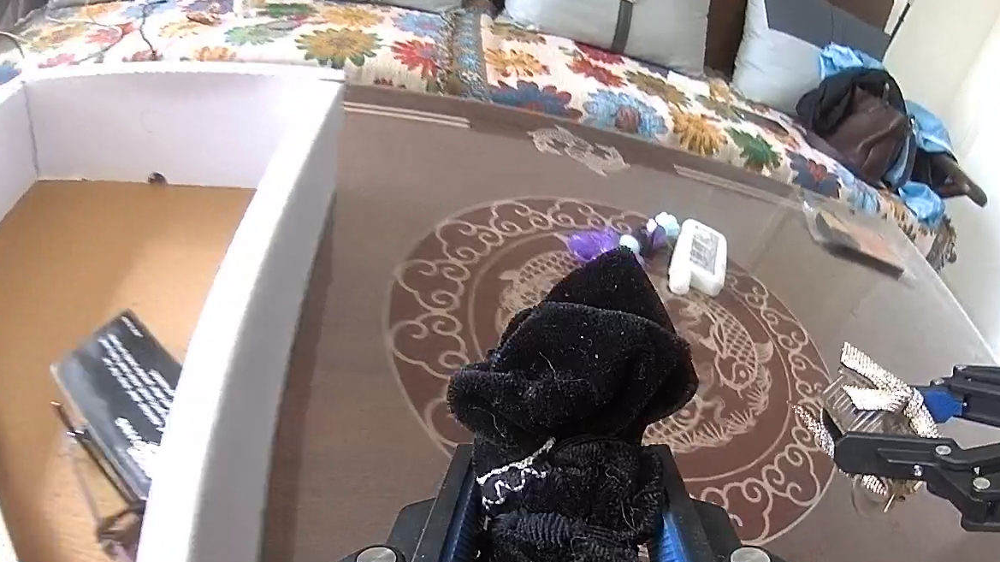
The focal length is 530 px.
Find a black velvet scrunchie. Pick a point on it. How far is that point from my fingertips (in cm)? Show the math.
Where the fingertips would meet: at (554, 463), depth: about 13.1 cm
Black velvet scrunchie: at (571, 384), depth: about 10.6 cm
Ahead = object depth - fingertip depth = 10.6 - 13.1 = -2.5 cm
Right of the fingertips: about 0.3 cm
Down from the fingertips: about -2.3 cm
Distance = sqrt(ahead^2 + right^2 + down^2) = sqrt((-2.5)^2 + 0.3^2 + (-2.3)^2) = 3.4 cm
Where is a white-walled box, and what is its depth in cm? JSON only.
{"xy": [263, 245], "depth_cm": 19.3}
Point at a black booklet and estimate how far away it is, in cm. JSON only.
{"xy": [126, 393], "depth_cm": 18.5}
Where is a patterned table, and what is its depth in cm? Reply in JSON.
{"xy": [365, 331], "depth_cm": 30.7}
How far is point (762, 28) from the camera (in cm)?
126.6
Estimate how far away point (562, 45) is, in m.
1.096
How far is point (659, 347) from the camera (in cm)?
11.3
